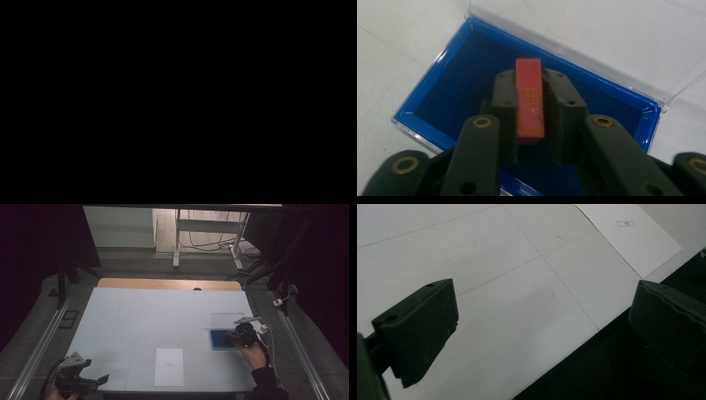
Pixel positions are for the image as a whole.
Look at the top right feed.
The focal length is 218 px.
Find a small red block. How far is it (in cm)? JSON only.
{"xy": [528, 106], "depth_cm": 9.0}
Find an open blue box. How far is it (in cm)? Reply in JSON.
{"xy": [449, 80], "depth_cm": 13.5}
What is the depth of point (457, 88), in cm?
13.3
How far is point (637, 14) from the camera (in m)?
0.167
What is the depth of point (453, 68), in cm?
13.8
